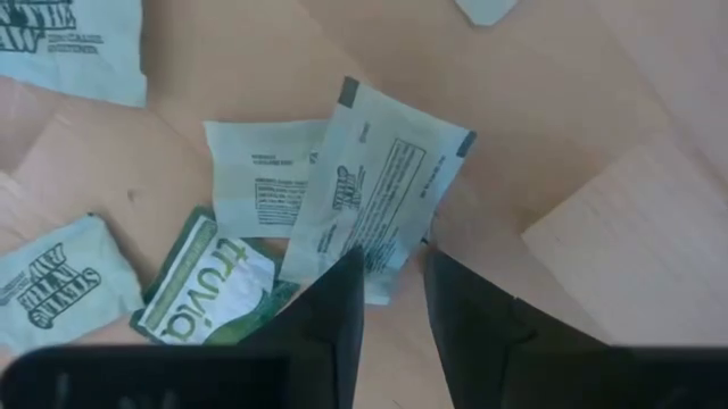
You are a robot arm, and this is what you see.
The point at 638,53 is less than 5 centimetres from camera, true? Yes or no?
No.
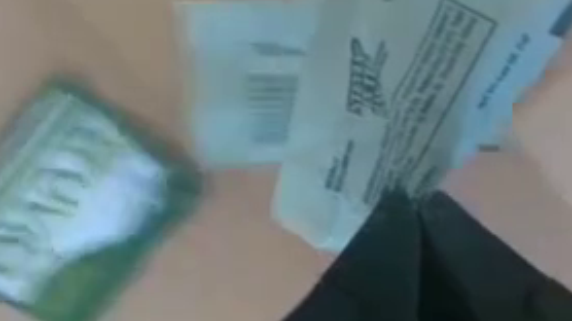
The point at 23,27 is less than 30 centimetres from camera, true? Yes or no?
Yes.
